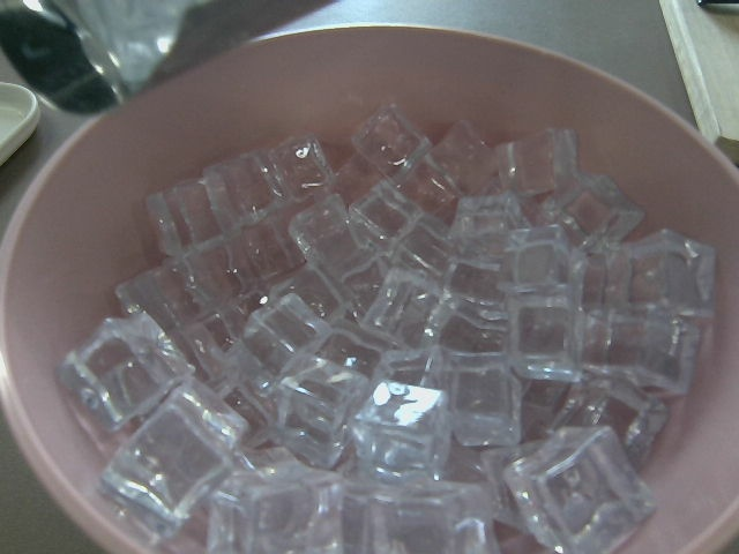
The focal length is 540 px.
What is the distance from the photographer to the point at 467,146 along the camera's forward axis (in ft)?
0.719

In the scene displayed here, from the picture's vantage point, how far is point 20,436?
0.361 feet

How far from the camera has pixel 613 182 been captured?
0.190 m

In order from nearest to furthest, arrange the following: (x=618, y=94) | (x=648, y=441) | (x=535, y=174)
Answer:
(x=648, y=441) < (x=618, y=94) < (x=535, y=174)

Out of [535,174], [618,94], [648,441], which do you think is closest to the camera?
[648,441]

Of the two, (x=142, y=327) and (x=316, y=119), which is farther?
(x=316, y=119)

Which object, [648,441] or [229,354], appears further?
[229,354]

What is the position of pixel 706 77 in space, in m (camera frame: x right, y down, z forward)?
(0.213, -0.129, 0.339)

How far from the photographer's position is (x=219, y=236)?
20.1 cm

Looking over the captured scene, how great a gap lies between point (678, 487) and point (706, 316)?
0.166 ft

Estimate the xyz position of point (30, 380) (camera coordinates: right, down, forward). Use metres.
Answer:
(-0.081, 0.024, 0.127)

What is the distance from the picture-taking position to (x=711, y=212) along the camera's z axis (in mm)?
158

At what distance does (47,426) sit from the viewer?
4.78 inches

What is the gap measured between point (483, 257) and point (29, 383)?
0.141 metres

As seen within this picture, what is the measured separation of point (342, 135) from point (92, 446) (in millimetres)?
148

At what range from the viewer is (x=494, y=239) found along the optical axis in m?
0.195

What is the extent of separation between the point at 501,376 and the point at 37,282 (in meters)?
0.134

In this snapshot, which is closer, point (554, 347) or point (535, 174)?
point (554, 347)

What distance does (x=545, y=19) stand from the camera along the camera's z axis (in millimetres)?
417

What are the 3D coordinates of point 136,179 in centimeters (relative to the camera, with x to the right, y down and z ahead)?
(-7.8, -3.4, 18.1)

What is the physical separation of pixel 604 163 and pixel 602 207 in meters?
0.017

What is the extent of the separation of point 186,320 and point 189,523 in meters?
0.077

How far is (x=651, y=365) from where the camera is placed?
15.3 cm
